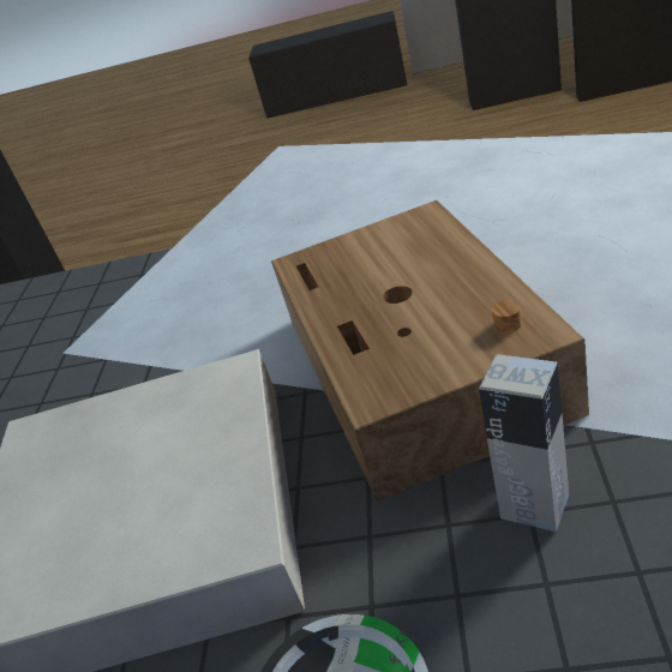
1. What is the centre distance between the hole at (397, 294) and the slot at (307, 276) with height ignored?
2.4 in
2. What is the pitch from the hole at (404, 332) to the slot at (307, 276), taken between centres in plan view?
3.4 in
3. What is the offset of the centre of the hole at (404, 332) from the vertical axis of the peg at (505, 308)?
1.9 in
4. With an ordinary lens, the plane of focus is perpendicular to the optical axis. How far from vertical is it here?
35°
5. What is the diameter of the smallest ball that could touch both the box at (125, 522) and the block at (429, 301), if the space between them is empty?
1.0 in
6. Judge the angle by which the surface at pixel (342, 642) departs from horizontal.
42°
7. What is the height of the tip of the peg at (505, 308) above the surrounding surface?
0.4 in
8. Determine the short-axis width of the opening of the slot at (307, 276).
0.2 in
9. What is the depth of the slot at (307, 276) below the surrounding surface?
0.3 in
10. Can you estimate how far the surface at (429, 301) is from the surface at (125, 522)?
6.9 in
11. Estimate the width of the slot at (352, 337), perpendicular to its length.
0.3 in
